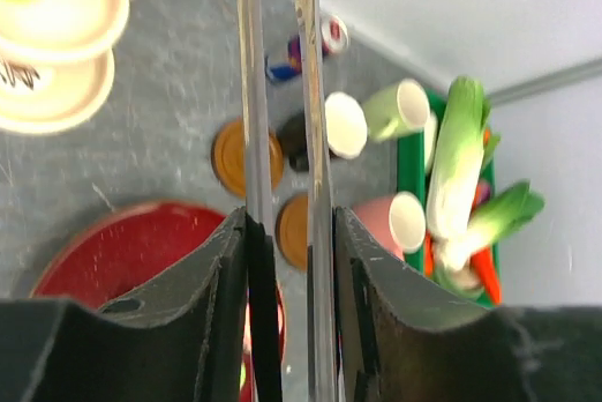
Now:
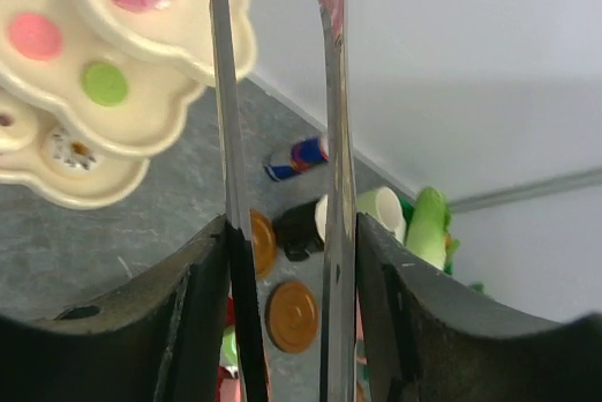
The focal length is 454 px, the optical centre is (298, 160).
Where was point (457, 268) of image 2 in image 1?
[498, 165]
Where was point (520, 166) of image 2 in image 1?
[574, 41]
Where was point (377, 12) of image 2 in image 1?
out of view
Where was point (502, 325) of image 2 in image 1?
on the gripper
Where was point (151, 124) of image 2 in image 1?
[83, 21]
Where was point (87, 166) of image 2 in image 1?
[31, 84]
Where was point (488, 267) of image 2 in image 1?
[535, 162]
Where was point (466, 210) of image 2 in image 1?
[509, 100]
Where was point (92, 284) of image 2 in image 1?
[65, 217]
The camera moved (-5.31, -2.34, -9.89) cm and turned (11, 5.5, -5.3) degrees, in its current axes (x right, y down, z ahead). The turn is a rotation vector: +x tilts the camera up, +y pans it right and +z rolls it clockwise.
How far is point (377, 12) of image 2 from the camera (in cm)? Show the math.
Match in image 1: out of view, so can't triangulate
Depth ≈ 68.8 cm
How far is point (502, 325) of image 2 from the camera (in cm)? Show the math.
Match in image 1: it moves with the camera, so can't triangulate
Depth ≈ 4.2 cm
